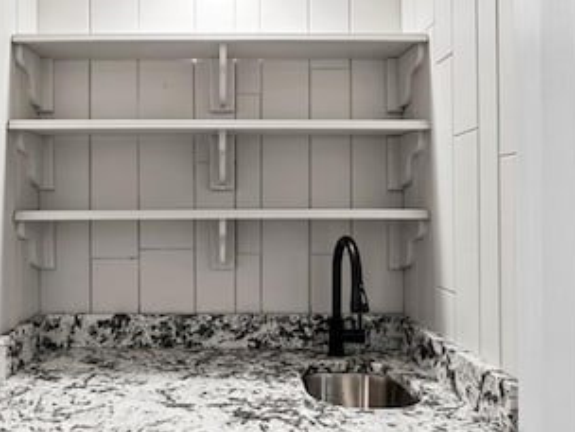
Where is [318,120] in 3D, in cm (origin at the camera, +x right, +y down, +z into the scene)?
(8, -25, 203)

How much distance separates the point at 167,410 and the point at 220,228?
0.66m

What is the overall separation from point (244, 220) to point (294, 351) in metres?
0.39

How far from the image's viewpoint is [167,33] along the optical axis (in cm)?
199

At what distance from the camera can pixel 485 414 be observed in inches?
54.8

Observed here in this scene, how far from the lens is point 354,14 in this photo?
211 cm

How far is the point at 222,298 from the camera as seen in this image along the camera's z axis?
6.80 ft

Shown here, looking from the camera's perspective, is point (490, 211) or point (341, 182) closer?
point (490, 211)

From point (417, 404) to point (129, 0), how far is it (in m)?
1.30

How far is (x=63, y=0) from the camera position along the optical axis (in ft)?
6.67

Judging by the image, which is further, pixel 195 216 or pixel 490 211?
pixel 195 216

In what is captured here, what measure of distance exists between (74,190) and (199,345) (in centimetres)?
55

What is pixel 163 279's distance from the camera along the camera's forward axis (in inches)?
81.0

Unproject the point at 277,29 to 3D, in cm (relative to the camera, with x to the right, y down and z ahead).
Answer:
(-3, -51, 209)

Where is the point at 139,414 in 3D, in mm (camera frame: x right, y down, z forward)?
(-282, 374, 1376)

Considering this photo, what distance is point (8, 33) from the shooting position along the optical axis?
5.86 ft

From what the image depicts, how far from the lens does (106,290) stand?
80.3 inches

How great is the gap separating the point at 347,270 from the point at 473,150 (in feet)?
1.99

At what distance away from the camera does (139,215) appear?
1.83m

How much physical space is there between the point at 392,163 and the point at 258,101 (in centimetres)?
41
